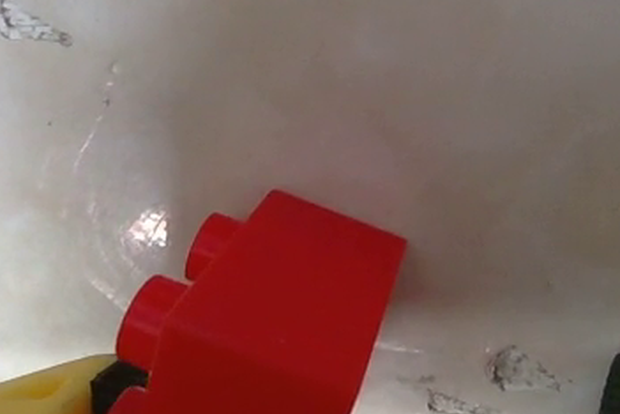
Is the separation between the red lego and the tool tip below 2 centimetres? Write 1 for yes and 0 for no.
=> 0
